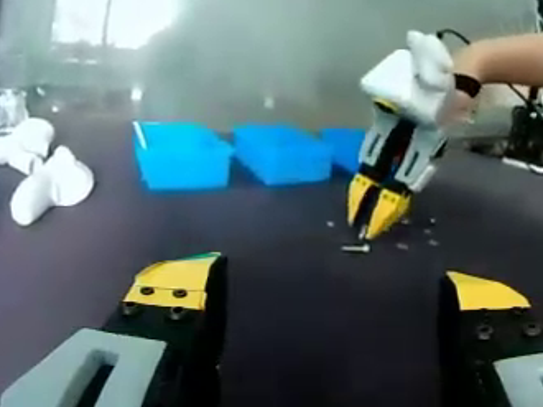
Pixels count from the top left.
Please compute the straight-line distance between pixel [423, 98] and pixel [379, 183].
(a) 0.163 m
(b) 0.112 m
(b)
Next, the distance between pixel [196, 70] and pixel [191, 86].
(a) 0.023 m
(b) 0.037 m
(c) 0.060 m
(b)
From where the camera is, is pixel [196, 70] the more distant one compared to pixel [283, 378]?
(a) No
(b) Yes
(b)
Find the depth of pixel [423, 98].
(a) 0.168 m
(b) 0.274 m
(b)
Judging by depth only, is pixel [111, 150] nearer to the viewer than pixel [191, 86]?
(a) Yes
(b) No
(a)
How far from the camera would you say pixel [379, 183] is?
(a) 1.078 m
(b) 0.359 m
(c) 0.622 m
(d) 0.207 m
(b)
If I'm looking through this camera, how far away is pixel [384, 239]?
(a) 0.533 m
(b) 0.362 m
(b)
